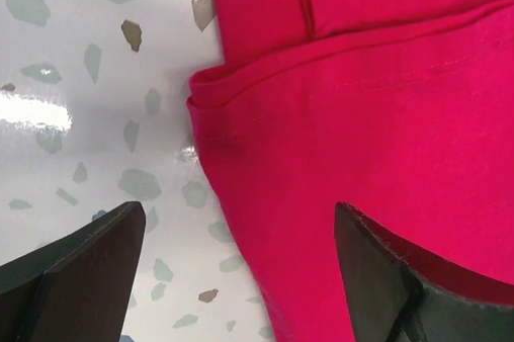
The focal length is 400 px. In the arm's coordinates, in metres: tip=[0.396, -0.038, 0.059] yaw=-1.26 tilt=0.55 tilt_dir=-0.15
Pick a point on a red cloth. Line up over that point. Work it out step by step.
Red cloth: pixel (396, 80)
Where the gripper would land: (219, 170)
Gap right in the picture: about 0.084 m
Gap up in the picture: about 0.039 m
Picture right, in the arm's axes = (cos(yaw), sin(yaw)) = (cos(-1.26), sin(-1.26)) = (0.306, -0.952)
Picture up, in the arm's axes = (-sin(yaw), cos(yaw)) = (0.952, 0.306)
Move = gap right * picture right + gap up * picture up = 0.084 * (0.306, -0.952) + 0.039 * (0.952, 0.306) = (0.063, -0.068) m
Goal = tip + move = (0.396, -0.038) + (0.063, -0.068) = (0.459, -0.106) m
Length of the move = sqrt(0.063^2 + (-0.068)^2) = 0.093 m
Lined up already (within 0.02 m)? 0.093 >= 0.02, so no
